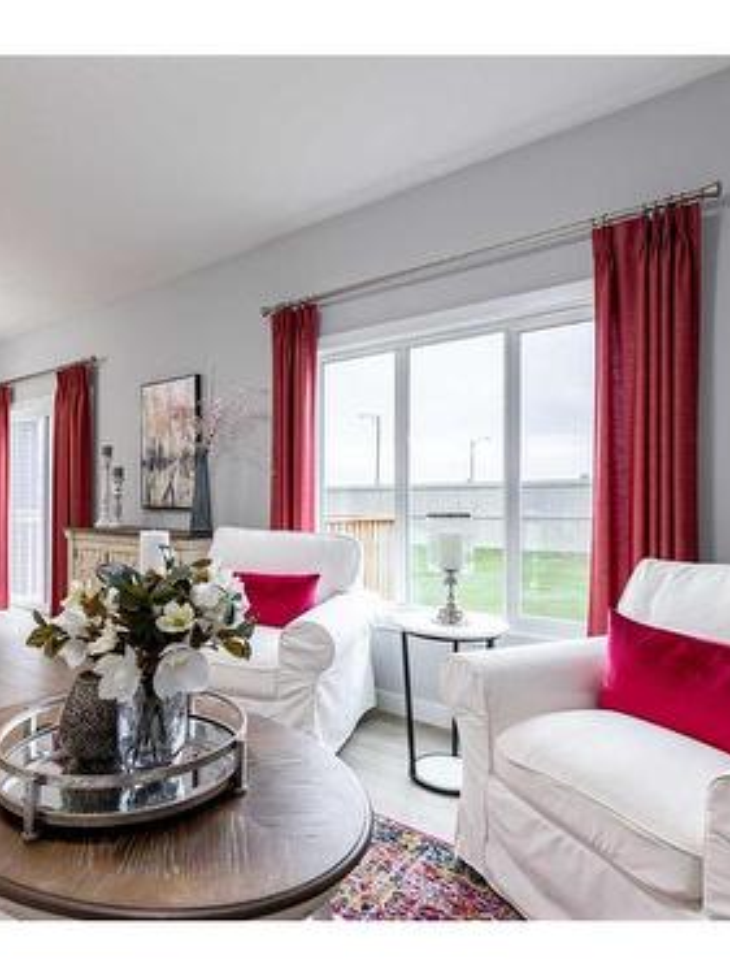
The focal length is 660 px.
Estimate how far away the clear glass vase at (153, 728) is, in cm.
139.1
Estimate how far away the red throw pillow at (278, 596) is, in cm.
296.3
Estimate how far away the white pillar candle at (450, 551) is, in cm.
262.5
